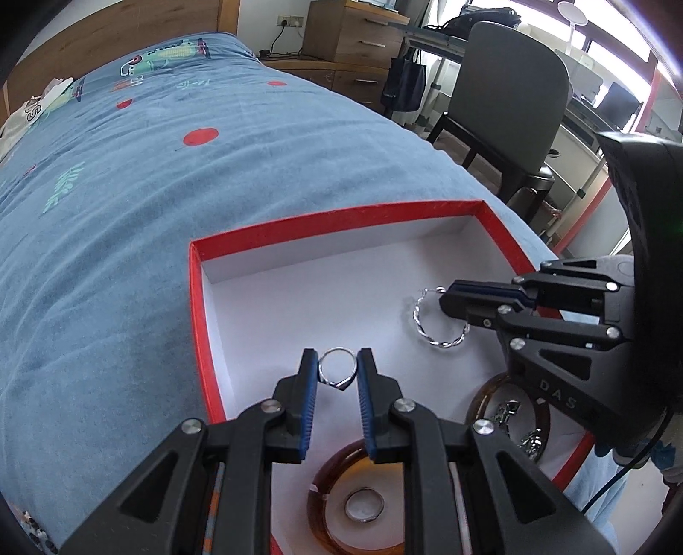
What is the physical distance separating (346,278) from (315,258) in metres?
0.023

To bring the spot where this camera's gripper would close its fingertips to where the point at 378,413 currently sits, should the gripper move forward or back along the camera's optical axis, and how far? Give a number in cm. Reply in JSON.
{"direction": "back", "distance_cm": 5.5}

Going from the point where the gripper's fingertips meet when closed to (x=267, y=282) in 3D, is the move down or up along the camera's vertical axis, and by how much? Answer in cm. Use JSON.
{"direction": "up", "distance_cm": 3.8}

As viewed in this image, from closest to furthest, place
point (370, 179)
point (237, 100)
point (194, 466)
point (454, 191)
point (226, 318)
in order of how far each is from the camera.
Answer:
1. point (194, 466)
2. point (226, 318)
3. point (370, 179)
4. point (454, 191)
5. point (237, 100)

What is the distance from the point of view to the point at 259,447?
0.060 meters

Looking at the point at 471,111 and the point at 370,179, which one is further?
the point at 471,111

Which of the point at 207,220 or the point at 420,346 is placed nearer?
the point at 420,346

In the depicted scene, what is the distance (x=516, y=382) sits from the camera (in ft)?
0.298

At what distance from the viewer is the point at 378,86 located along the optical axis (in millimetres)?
1293

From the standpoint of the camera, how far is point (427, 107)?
1.351 m

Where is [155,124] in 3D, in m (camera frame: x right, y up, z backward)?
(-0.266, 0.238, -0.256)

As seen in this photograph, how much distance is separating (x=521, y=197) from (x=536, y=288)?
1.244m

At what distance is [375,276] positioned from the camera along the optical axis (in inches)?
6.41

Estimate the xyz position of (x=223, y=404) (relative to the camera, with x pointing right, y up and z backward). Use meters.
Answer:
(-0.047, -0.049, -0.094)

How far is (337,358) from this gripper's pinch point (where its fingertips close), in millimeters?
2

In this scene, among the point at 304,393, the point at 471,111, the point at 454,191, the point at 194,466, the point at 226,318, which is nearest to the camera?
the point at 194,466

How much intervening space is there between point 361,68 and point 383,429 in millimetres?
1710

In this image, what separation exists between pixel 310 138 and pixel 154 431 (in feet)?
0.948

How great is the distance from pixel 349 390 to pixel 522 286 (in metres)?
0.117

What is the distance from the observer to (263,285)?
0.144 meters

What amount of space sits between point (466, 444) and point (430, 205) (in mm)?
143

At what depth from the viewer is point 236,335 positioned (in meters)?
0.128

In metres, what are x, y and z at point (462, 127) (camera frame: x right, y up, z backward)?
(0.435, 0.560, -0.719)

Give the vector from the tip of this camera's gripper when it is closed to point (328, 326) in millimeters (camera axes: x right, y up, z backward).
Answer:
(-5, 14, -11)

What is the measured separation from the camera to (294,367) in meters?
0.127

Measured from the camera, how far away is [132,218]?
155 millimetres
